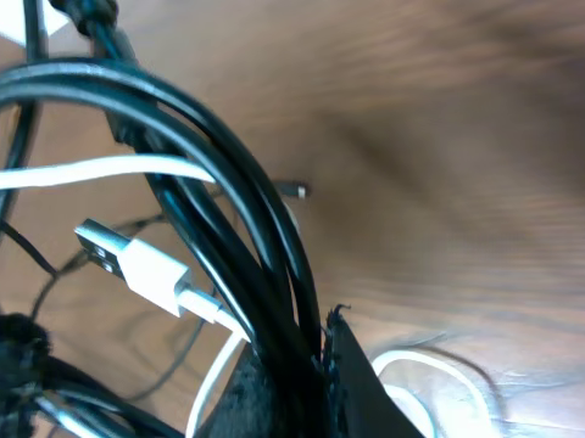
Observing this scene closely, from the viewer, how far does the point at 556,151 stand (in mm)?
252

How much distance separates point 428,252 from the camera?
285 millimetres

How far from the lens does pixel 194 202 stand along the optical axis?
3.51 inches

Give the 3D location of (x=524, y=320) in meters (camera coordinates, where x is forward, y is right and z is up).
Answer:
(0.245, 0.144, -0.063)

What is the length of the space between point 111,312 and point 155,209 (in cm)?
14.0

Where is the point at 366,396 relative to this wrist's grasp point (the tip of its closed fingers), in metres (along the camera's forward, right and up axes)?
(-0.033, 0.013, 0.007)

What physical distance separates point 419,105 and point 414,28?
2.75 inches

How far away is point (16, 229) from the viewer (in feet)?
2.286

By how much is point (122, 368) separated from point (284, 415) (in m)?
0.459

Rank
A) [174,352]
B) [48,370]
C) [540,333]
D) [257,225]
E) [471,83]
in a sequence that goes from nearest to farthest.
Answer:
[257,225] → [48,370] → [540,333] → [471,83] → [174,352]

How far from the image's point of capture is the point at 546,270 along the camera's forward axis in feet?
0.798

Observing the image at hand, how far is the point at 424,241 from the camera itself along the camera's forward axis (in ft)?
0.945

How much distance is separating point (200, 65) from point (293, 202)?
0.239 meters

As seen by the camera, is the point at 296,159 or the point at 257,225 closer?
the point at 257,225

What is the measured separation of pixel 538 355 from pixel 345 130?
21.7 centimetres

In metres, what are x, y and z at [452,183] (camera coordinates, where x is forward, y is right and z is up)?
(0.285, 0.115, 0.026)

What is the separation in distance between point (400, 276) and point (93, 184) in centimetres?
47.2

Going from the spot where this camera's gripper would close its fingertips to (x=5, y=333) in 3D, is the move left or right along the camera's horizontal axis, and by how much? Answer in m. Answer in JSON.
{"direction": "left", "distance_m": 0.086}

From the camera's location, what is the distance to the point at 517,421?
9.33 inches

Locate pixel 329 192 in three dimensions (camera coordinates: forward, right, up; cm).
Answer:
(34.2, 3.2, 2.3)

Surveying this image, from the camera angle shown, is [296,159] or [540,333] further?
[296,159]

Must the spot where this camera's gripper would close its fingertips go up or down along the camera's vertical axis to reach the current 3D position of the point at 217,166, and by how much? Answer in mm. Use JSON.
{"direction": "up", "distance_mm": 46}

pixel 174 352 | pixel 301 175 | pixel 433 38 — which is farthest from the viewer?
pixel 174 352

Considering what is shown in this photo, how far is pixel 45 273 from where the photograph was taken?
1.974ft

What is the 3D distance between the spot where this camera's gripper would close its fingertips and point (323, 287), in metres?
0.235

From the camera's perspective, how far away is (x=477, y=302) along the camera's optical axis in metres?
0.262

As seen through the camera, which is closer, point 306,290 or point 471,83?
point 306,290
